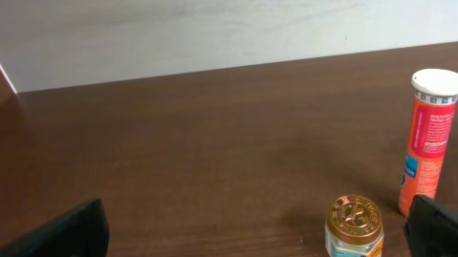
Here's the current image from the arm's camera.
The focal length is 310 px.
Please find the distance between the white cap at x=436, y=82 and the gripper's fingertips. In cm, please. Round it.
18 centimeters away.
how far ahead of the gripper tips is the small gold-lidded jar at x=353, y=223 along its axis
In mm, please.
Looks like 91 millimeters.
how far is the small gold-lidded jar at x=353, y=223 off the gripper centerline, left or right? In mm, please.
Probably 67 millimeters right.
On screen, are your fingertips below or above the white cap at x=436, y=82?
The fingertips appear below the white cap at x=436, y=82 in the frame.
